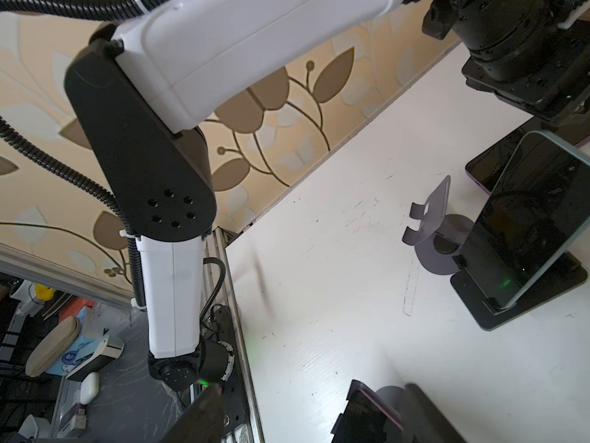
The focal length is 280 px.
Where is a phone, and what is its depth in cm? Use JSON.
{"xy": [555, 188], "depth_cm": 20.2}
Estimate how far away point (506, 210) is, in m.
0.244
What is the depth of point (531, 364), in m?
0.280
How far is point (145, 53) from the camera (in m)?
0.174
